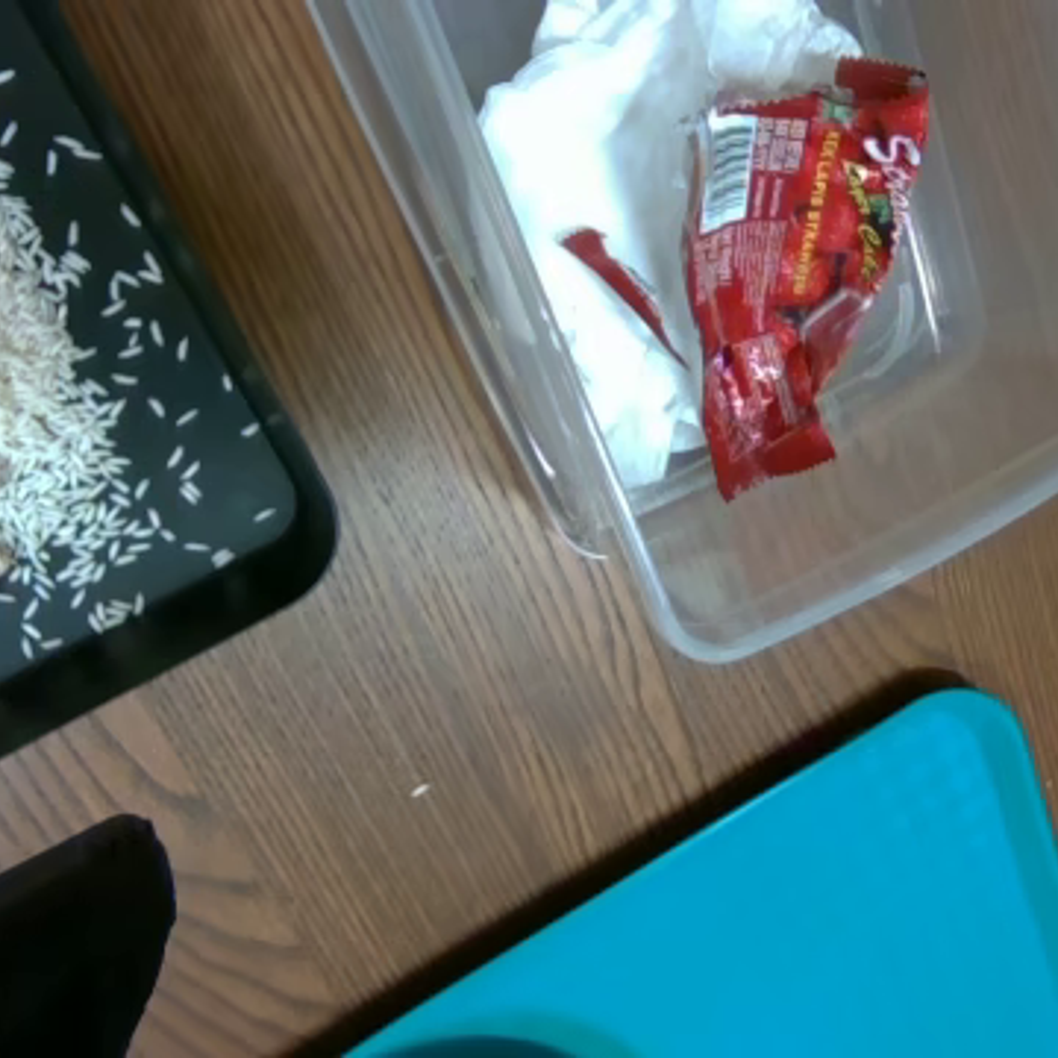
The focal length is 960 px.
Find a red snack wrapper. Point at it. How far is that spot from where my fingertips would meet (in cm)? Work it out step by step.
Where the fingertips would meet: at (618, 870), depth ≈ 9.5 cm
Red snack wrapper: at (809, 160), depth ≈ 26.8 cm
Ahead = object depth - fingertip depth = 26.8 - 9.5 = 17.3 cm
Right of the fingertips ≈ 5.2 cm
Down from the fingertips ≈ -13.9 cm
Straight-line distance = √(ahead² + right² + down²) = √(17.3² + 5.2² + (-13.9)²) = 22.8 cm
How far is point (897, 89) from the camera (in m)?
0.259
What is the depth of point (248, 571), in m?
0.301
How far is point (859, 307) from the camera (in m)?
0.295
